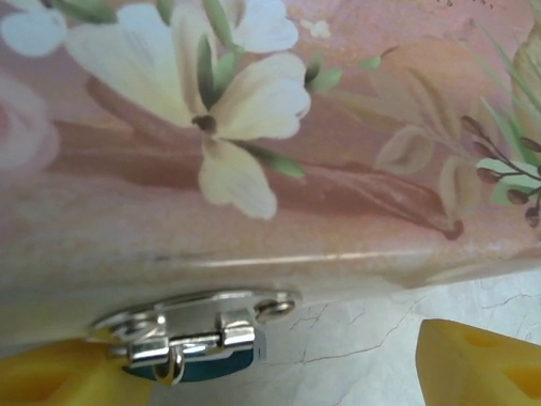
Viewed through the wrist-mounted camera, the pink tin near (299, 129) is displaced vertically from the gripper's boresight by 0.057 meters up.
